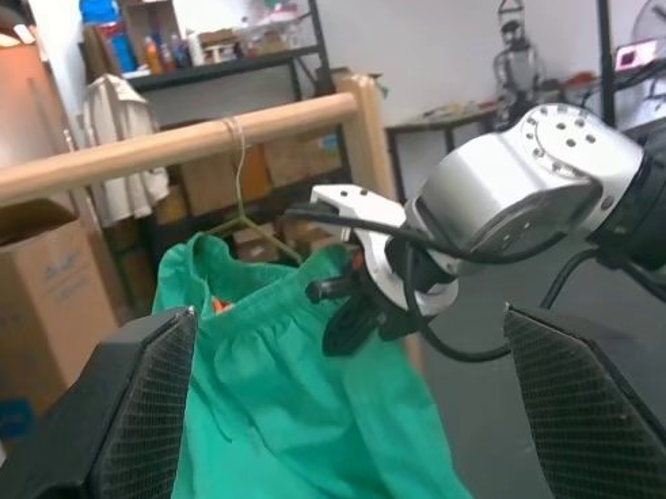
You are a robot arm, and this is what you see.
Operator: What is the Euclidean distance between the shorts @ (308, 423) and the spot at (262, 399)?
(A) 3.9 cm (B) 2.6 cm
Robot: A
Operator: Please compute the straight-line distance between the wooden rail @ (120, 167) and the spot at (274, 442).
(A) 15.9 cm (B) 23.7 cm
Robot: B
Operator: In this image, which is closer: the spot at (383, 303) or the spot at (274, 442)?
(A) the spot at (274, 442) (B) the spot at (383, 303)
Robot: B
